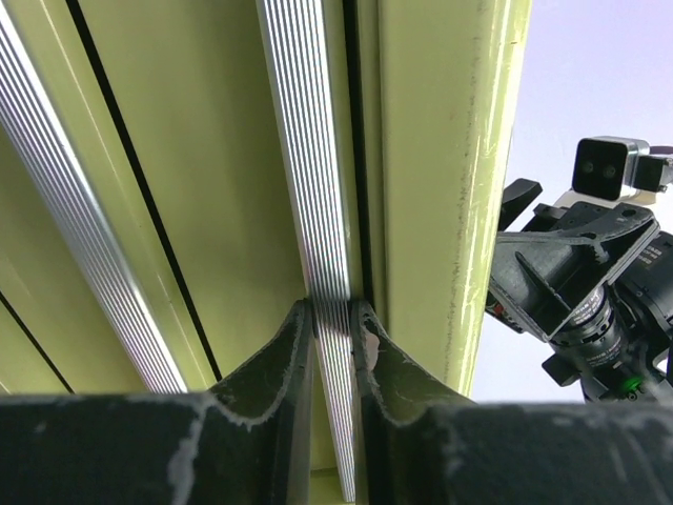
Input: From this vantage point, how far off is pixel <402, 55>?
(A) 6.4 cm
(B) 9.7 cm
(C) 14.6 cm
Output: B
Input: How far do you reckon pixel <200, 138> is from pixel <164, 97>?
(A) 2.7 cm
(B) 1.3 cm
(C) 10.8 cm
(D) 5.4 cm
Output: B
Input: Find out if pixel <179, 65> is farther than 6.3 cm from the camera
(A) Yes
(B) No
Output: A
